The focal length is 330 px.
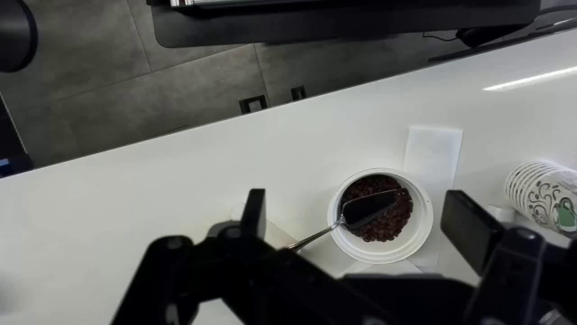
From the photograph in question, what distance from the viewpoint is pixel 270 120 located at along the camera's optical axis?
538 millimetres

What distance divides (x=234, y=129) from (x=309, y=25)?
8.00 inches

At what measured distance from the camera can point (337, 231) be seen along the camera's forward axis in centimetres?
51.7

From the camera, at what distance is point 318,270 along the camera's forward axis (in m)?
0.09

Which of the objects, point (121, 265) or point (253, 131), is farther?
point (121, 265)

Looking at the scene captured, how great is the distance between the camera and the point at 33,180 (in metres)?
0.61

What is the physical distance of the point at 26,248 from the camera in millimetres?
655

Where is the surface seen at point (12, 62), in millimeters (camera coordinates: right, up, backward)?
(-1156, 423, -1376)

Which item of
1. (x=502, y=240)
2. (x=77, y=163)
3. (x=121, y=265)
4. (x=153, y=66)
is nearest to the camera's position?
(x=502, y=240)

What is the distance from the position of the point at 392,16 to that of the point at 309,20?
0.12 metres

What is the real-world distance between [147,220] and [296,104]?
34.7 centimetres

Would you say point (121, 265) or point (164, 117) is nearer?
point (121, 265)

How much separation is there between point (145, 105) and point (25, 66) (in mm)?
521

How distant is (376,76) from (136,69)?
104.0cm

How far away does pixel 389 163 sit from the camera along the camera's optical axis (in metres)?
0.53

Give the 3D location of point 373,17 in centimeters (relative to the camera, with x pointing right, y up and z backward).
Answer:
(12.6, 22.2, -50.2)

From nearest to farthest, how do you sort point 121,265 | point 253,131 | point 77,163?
point 253,131 < point 77,163 < point 121,265

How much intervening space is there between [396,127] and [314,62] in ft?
3.04

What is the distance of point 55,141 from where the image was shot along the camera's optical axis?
1569 millimetres

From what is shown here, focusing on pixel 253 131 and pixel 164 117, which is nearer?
pixel 253 131

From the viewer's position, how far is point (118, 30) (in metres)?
1.43

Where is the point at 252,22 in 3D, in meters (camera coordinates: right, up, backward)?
(-0.060, 0.219, -0.513)

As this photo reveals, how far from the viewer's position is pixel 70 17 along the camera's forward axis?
143.0 centimetres
